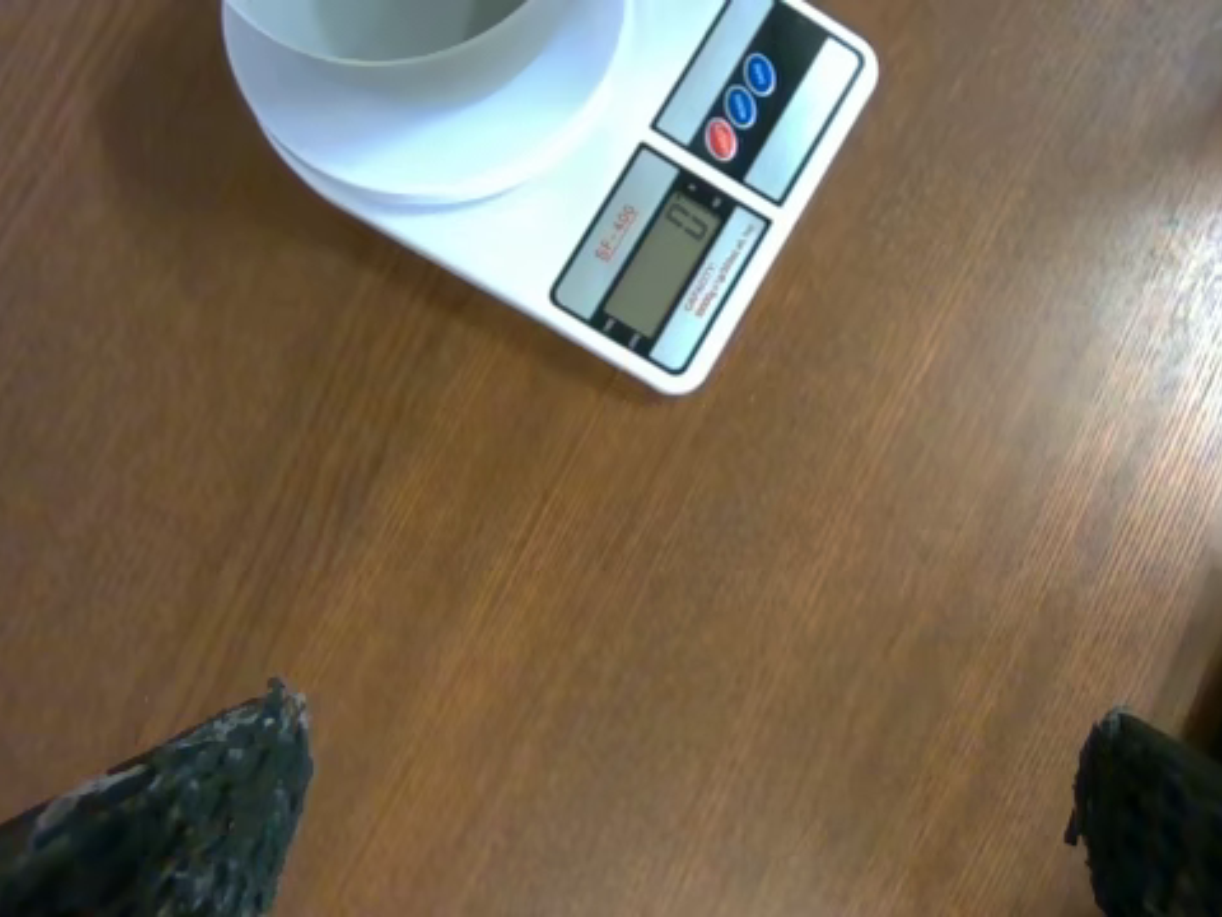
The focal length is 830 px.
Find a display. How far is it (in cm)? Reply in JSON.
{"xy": [686, 227], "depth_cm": 29.9}
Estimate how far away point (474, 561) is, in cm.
30.6
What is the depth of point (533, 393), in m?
0.312
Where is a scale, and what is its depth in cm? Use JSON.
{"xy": [599, 177], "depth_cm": 29.6}
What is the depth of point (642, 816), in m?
0.297
